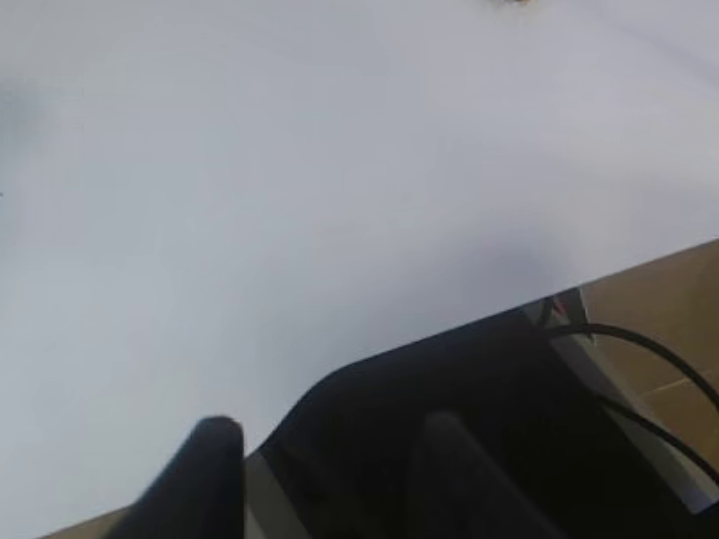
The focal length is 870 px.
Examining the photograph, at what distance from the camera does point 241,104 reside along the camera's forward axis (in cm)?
33.5

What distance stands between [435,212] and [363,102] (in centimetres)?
5.4

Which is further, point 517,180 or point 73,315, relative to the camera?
point 517,180

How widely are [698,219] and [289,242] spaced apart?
0.18 meters

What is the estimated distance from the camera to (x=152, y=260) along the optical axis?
1.099ft

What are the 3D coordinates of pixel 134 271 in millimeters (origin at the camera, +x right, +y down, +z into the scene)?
(-87, 1, 334)

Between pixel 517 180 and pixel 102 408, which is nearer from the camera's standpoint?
pixel 102 408

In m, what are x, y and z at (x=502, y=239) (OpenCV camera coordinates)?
(0.060, -0.013, 0.372)

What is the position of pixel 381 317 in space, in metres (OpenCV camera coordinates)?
(0.009, 0.020, 0.363)

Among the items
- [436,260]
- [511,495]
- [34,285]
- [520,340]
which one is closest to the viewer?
[511,495]

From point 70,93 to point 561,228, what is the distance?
20.8 cm

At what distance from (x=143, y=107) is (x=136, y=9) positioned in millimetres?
36

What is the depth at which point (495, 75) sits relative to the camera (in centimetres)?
36.0

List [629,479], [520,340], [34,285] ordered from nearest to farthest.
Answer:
[34,285]
[629,479]
[520,340]

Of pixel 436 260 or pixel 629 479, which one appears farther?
pixel 629 479

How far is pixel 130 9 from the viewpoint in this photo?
0.32 metres

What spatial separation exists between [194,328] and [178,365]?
0.02 m

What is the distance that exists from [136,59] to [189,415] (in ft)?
0.46

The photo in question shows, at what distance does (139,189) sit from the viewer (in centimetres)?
33.0

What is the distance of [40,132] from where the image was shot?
0.32 metres

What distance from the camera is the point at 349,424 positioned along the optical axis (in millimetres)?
664

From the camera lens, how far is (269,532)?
0.80 m

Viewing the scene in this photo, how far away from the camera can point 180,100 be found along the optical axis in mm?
329
